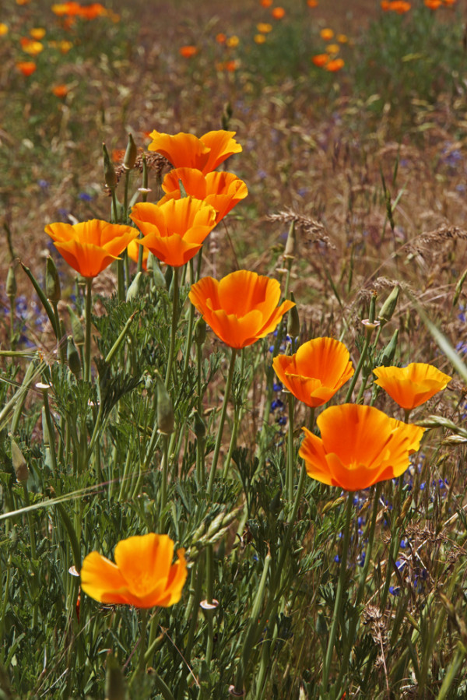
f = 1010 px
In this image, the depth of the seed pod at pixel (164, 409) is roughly 0.46 m.
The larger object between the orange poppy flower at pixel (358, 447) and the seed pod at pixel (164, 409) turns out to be the orange poppy flower.
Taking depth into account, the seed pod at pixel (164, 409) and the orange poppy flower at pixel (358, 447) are 0.09 m apart.
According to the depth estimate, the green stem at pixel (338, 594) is 0.48 m from the camera.
